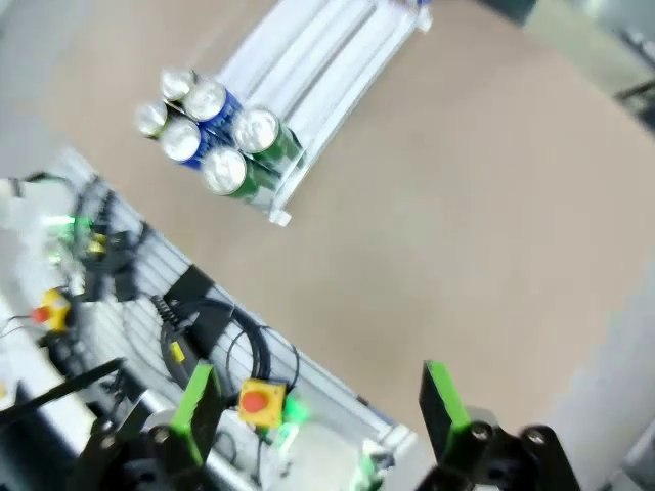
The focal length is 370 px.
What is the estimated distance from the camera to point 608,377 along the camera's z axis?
120.8cm

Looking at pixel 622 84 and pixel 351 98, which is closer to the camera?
pixel 351 98

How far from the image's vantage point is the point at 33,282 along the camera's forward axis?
2.630ft

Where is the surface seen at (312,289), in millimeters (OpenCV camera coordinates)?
(-21, 49, 507)

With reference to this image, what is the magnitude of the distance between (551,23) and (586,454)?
1.967m

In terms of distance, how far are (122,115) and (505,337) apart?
0.718 metres

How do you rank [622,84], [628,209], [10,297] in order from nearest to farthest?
[628,209] → [10,297] → [622,84]

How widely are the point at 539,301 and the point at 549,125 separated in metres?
0.248

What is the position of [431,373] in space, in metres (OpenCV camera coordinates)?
(0.036, 0.042, 0.124)

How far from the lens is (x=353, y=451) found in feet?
1.992

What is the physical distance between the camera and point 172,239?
1.791 ft

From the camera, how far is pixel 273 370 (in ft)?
2.207

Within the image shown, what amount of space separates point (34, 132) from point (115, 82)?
4.622ft

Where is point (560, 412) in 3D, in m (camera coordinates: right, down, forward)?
(0.975, 0.667, 1.253)

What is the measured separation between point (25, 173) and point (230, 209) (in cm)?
169.7

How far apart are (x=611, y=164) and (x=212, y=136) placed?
21.76 inches

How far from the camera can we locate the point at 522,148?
17.76 inches

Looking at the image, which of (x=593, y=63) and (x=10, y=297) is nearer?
(x=10, y=297)

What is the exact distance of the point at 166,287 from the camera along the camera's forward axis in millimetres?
713

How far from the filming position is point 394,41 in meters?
0.474

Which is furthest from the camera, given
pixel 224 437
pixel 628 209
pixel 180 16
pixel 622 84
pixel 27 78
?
pixel 27 78

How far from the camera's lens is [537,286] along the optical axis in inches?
17.78

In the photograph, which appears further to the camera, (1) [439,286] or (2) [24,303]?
(2) [24,303]
